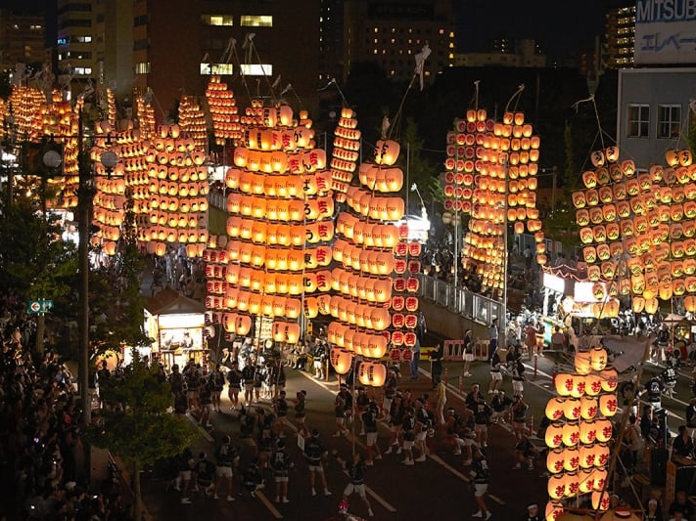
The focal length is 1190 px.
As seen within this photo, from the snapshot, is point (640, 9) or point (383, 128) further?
point (640, 9)

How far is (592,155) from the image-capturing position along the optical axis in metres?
41.4

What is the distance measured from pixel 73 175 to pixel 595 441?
3010 centimetres

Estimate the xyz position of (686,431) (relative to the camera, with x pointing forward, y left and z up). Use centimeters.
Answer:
(2648, -755, -382)

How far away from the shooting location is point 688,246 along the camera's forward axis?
40168 millimetres

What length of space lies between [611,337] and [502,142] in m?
24.8

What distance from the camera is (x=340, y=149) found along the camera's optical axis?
59.6 metres

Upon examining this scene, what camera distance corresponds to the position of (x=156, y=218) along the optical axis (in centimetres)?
5063

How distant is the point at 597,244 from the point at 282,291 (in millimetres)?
11773

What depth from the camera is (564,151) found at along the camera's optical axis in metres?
71.2

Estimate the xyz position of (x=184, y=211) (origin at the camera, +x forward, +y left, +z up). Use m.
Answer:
(50.26, 6.93, 2.07)

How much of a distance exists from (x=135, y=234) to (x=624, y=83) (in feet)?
75.7

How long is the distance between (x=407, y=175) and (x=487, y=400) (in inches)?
772

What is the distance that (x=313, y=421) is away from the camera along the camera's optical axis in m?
33.0

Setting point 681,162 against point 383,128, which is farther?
point 681,162

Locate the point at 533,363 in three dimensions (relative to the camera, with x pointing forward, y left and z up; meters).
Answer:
(39.40, -6.17, -3.41)

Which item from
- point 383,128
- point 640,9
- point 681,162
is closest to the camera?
point 383,128

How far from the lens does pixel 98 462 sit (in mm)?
25449

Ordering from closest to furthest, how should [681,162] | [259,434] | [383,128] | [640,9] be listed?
[259,434], [383,128], [681,162], [640,9]

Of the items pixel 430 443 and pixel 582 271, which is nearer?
pixel 430 443

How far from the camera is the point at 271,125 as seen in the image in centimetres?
3762

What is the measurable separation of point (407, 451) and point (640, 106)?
93.6 feet

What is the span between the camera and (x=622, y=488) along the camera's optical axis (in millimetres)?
26664
